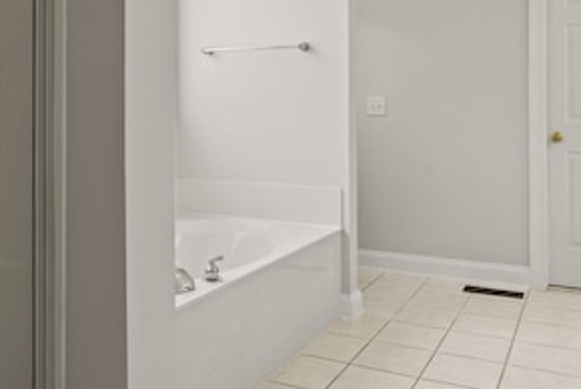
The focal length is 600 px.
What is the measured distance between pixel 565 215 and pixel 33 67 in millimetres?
3011

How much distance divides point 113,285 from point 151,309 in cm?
13

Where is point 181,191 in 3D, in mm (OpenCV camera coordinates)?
(-636, -33, 3556)

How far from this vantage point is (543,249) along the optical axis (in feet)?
11.6

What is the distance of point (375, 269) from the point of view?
4.01 m

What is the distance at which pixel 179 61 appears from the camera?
139 inches

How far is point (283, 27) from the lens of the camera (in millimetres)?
3118

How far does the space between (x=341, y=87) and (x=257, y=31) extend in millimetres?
600

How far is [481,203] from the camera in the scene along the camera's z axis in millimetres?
3663

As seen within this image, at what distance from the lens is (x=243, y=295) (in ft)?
7.42

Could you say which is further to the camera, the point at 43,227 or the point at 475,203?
the point at 475,203

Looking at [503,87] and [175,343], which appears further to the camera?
[503,87]

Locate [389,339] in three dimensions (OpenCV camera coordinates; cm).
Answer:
(45, 64, 286)

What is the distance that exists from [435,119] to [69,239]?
2602mm

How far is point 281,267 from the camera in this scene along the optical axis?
251cm

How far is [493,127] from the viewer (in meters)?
3.55

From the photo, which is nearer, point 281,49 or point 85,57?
point 85,57

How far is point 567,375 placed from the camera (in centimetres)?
247

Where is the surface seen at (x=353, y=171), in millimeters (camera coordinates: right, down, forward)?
(322, -130, 3082)

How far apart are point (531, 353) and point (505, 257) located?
1043 mm

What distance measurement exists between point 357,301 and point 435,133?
1211 mm

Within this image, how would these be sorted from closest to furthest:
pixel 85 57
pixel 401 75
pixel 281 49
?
pixel 85 57 → pixel 281 49 → pixel 401 75

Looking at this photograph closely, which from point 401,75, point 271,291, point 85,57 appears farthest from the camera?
point 401,75
